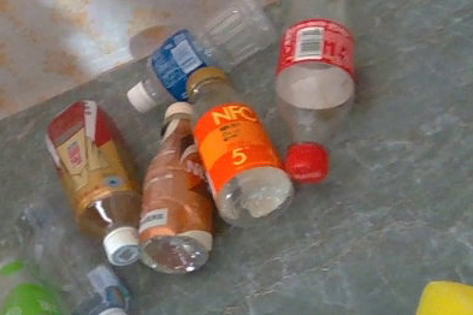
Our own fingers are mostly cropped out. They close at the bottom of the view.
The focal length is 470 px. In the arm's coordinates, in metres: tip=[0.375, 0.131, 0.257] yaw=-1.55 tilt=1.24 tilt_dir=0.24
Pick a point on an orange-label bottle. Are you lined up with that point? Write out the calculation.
Orange-label bottle: pixel (238, 149)
Going straight down, the gripper lands: below the image
Gap right in the image ~ -0.059 m
Gap up in the image ~ 0.183 m
Image right, in the arm's axes = (cos(yaw), sin(yaw)) = (cos(-1.55), sin(-1.55)) = (0.021, -1.000)
Image up, in the arm's axes = (-sin(yaw), cos(yaw)) = (1.000, 0.021)
Move = gap right * image right + gap up * image up = -0.059 * (0.021, -1.000) + 0.183 * (1.000, 0.021) = (0.182, 0.063) m
Goal = tip + move = (0.375, 0.131) + (0.182, 0.063) = (0.557, 0.194) m
Length of the move = sqrt(0.182**2 + 0.063**2) = 0.193 m
Lined up (within 0.02 m)? 0.193 >= 0.02, so no
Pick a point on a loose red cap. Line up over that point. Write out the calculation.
Loose red cap: pixel (306, 161)
Going straight down, the gripper lands: below the image
Gap right in the image ~ -0.018 m
Gap up in the image ~ 0.166 m
Image right, in the arm's axes = (cos(yaw), sin(yaw)) = (cos(-1.55), sin(-1.55)) = (0.021, -1.000)
Image up, in the arm's axes = (-sin(yaw), cos(yaw)) = (1.000, 0.021)
Move = gap right * image right + gap up * image up = -0.018 * (0.021, -1.000) + 0.166 * (1.000, 0.021) = (0.166, 0.021) m
Goal = tip + move = (0.375, 0.131) + (0.166, 0.021) = (0.541, 0.152) m
Length of the move = sqrt(0.166**2 + 0.021**2) = 0.167 m
Lined up before moving (within 0.02 m)? 0.167 >= 0.02, so no
